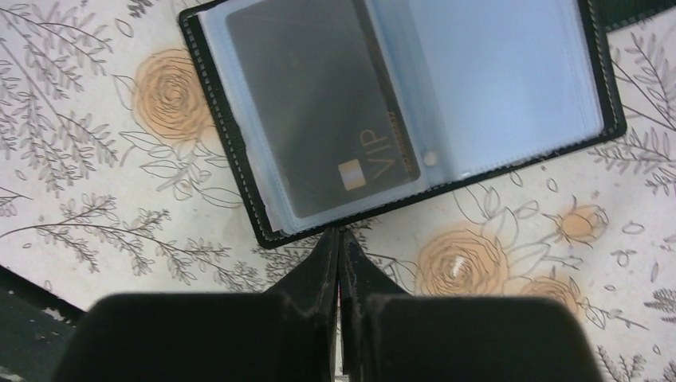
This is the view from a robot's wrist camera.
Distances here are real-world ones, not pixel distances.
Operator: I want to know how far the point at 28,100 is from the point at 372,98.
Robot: Roughly 15.4 cm
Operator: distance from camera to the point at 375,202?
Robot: Roughly 14.2 cm
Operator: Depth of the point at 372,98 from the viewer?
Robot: Roughly 13.6 cm
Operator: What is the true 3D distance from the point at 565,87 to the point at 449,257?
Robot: Roughly 8.2 cm
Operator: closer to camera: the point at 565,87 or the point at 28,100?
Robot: The point at 565,87
